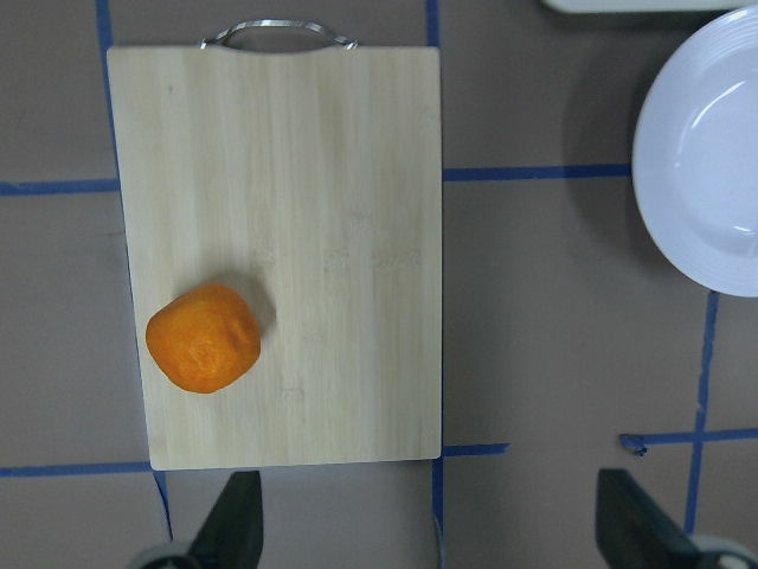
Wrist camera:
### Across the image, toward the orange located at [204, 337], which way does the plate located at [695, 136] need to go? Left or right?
Left

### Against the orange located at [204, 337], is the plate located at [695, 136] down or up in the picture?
Up

